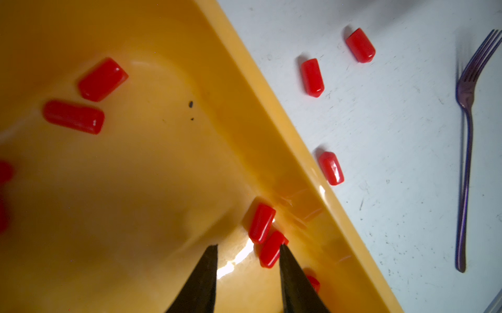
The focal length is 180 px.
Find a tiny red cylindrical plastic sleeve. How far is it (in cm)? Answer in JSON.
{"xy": [84, 119], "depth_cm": 9.2}
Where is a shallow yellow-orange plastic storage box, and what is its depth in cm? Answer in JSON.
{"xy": [121, 201], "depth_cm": 10.3}
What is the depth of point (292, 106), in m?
0.13
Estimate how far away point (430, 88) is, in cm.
15.8
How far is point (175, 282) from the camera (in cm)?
11.3
